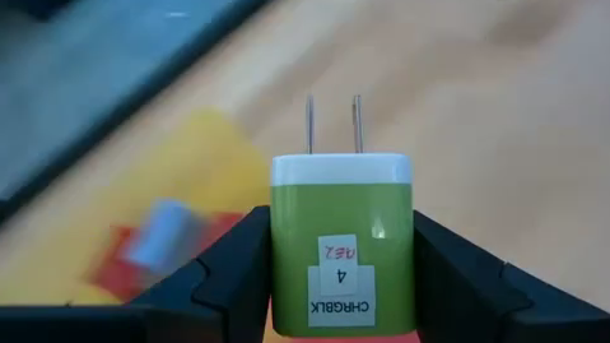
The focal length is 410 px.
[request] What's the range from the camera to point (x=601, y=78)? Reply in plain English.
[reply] 33.6 cm from the camera.
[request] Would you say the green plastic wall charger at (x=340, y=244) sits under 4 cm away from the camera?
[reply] No
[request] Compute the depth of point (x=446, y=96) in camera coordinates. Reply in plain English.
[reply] The camera is 36.8 cm from point (x=446, y=96).
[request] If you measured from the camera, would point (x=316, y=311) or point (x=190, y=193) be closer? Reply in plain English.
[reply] Looks like point (x=316, y=311).
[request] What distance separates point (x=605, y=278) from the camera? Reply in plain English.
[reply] Approximately 26.9 cm.
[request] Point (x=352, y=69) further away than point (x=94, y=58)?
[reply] No
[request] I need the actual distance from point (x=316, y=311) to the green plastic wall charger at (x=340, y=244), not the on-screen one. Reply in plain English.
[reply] That's roughly 1.4 cm.
